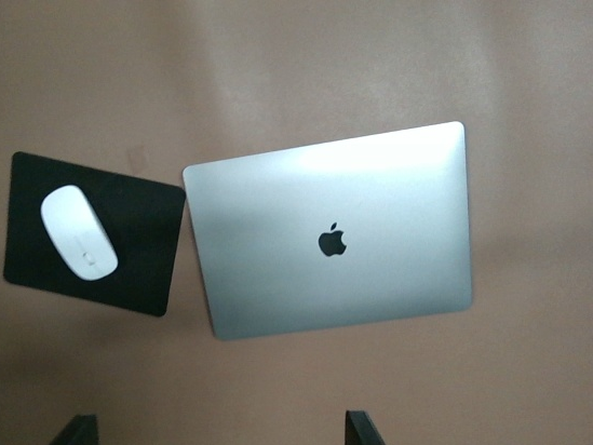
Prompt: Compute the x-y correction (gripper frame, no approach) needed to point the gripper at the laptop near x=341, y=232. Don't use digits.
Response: right by eleven centimetres, then up by seven centimetres

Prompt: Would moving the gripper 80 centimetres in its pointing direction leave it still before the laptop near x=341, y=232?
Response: no

